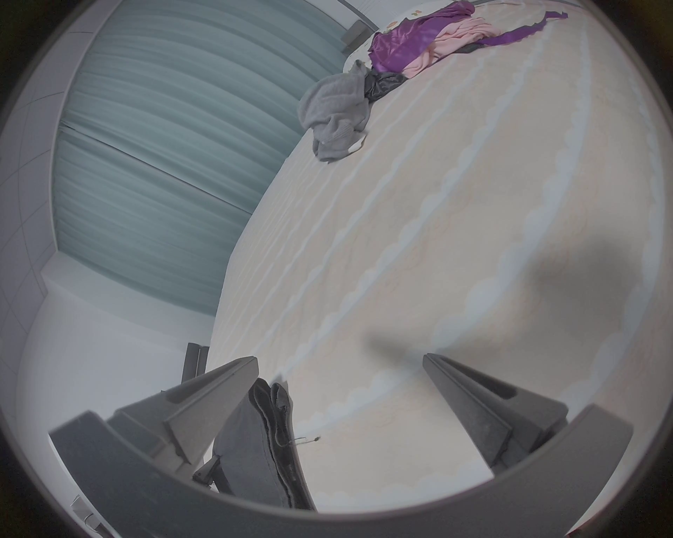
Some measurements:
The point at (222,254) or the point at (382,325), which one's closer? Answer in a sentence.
That's the point at (382,325).
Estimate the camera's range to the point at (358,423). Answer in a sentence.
That's 111 mm.
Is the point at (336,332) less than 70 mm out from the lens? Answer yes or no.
no
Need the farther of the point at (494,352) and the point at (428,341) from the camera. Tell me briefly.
The point at (428,341).
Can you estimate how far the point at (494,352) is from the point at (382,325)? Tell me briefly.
Just about 77 mm.
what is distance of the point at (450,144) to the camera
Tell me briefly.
Looks like 132 mm.
